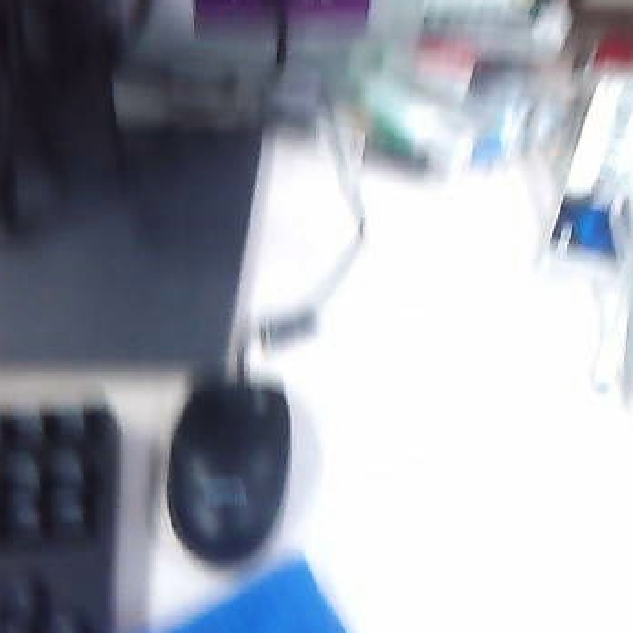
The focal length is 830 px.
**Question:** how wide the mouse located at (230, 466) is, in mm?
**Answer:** 58 millimeters

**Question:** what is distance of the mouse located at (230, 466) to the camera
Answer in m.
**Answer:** 0.405 meters

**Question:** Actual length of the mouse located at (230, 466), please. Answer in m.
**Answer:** 0.098 meters

